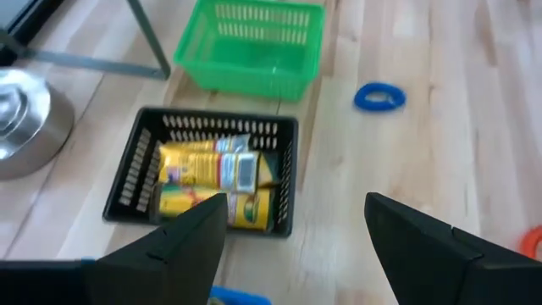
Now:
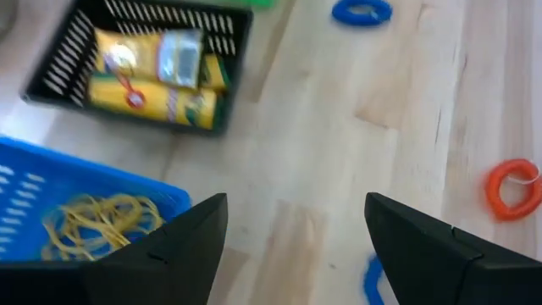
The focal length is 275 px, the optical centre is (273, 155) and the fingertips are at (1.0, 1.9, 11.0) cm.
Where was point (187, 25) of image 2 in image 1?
[236, 131]
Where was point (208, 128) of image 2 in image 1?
[263, 225]
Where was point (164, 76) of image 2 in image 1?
[225, 184]
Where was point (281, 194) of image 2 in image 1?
[338, 281]
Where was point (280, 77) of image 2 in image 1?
[318, 165]
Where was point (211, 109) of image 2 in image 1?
[266, 207]
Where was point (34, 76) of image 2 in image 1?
[112, 196]
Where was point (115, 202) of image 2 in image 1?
out of view
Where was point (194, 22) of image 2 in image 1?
[242, 128]
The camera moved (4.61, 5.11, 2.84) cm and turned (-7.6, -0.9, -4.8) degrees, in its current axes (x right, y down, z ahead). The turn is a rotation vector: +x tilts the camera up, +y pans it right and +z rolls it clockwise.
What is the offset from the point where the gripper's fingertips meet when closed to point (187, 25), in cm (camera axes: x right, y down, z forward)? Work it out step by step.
In image 1: (236, 131)
Lens distortion: small
Without the rotation = (236, 131) rotated by (7.6, 0.9, 4.8) degrees = (243, 91)
Shift in y = 91 - 25 = 66 px
Pixels from centre = 91 - 155 = -64 px
Depth = (focal length * move down - pixels from centre * move ahead) / shift = (275 * 5.11 - (-64) * 2.84) / 66 = (1405.25 - (-181.76)) / 66 = 1587.01 / 66 = 24.0 cm
Right of the camera = (x - centre x) * depth / focal length = (187 - 273) * 24.0 / 275 = -7.5 cm
Down from the camera = (y - centre y) * depth / focal length = (25 - 155) * 24.0 / 275 = -11.3 cm
Offset = (right, down, depth) - fingertips = (-7.5, -11.3, 24.0) - (1.0, 1.9, 11.0) = (-8.5, -13.2, 13.0) cm
Is that point where the fingertips would close? no
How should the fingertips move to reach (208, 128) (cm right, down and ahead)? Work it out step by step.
In image 1: (263, 225)
Lens distortion: small
Without the rotation = (263, 225) rotated by (7.6, 0.9, 4.8) degrees = (263, 186)
Shift in y = 186 - 128 = 58 px
Pixels from centre = 186 - 155 = 31 px
Depth = (focal length * move down - pixels from centre * move ahead) / shift = (275 * 5.11 - 31 * 2.84) / 58 = (1405.25 - 88.04) / 58 = 1317.21 / 58 = 22.7 cm
Right of the camera = (x - centre x) * depth / focal length = (208 - 273) * 22.7 / 275 = -5.4 cm
Down from the camera = (y - centre y) * depth / focal length = (128 - 155) * 22.7 / 275 = -2.2 cm
Offset = (right, down, depth) - fingertips = (-5.4, -2.2, 22.7) - (1.0, 1.9, 11.0) = (-6.4, -4.1, 11.7) cm
Is that point where the fingertips would close? no
